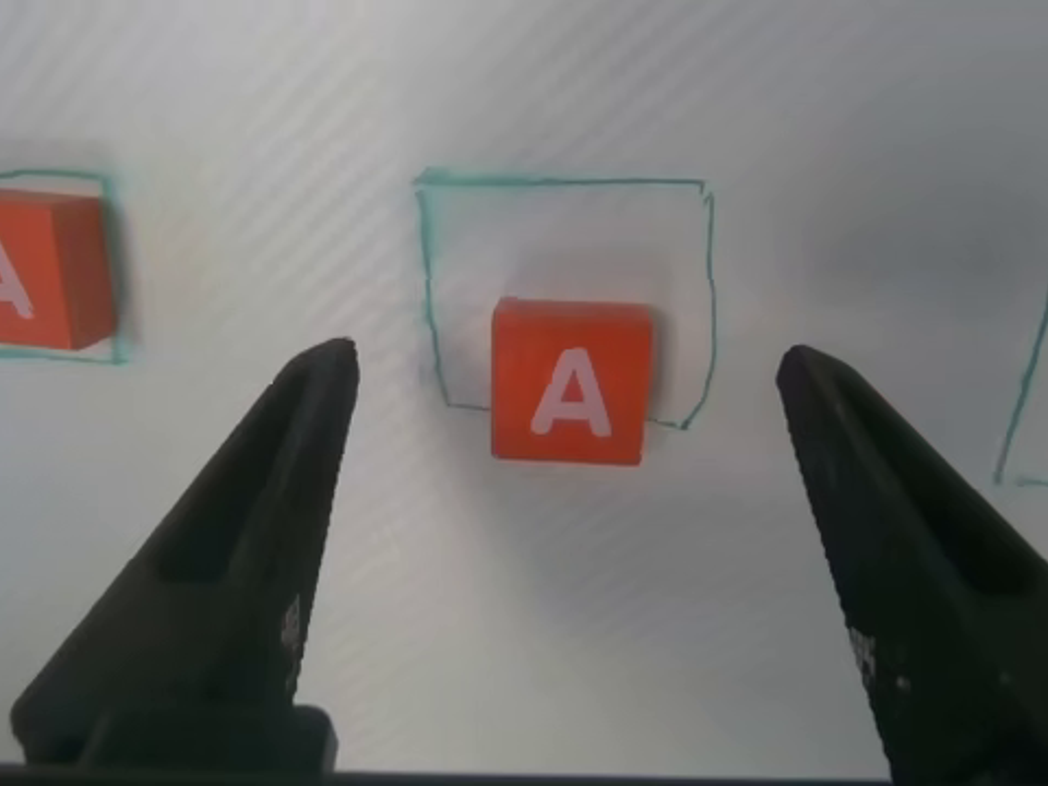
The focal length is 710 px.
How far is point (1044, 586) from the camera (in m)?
0.079
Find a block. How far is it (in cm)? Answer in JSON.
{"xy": [9, 243], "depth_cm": 13.5}
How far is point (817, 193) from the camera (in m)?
0.133
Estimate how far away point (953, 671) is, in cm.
7.8
